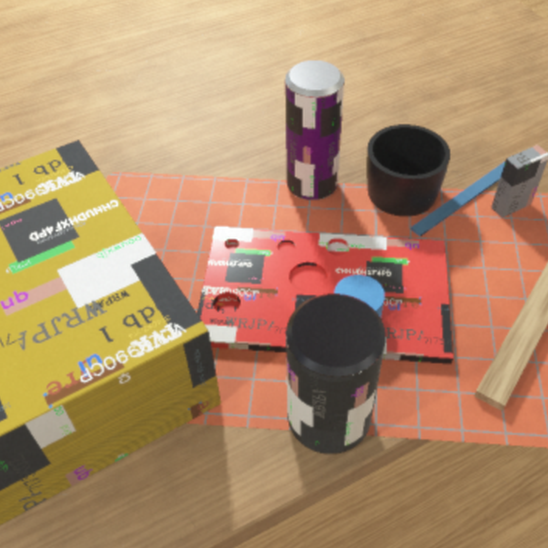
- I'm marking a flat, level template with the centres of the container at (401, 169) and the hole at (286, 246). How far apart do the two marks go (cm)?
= 14.5
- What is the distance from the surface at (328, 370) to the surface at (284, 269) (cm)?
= 20.9
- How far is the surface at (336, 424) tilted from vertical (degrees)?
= 0
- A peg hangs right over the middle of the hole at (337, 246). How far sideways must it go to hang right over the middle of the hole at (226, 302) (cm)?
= 12.0
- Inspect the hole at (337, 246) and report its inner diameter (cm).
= 2.2
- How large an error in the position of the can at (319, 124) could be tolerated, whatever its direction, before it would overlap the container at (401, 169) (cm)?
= 2.6
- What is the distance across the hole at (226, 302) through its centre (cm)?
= 2.4
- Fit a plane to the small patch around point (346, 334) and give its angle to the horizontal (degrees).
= 0
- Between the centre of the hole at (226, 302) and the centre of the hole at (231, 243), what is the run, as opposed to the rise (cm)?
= 7.0
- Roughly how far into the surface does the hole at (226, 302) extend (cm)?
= 0.8
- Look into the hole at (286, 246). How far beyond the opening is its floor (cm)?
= 0.3
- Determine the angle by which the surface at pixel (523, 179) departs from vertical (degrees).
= 0
